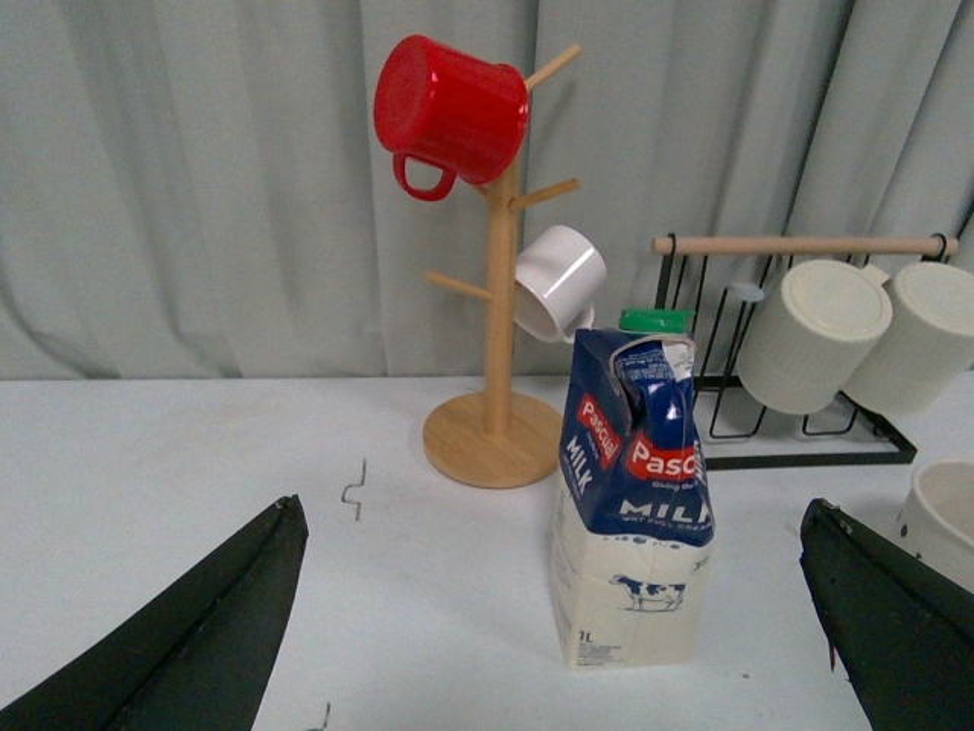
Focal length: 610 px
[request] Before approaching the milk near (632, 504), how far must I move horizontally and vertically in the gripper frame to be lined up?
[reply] 5.6 centimetres right and 11.7 centimetres down
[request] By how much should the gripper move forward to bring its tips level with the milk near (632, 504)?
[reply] 12.8 centimetres
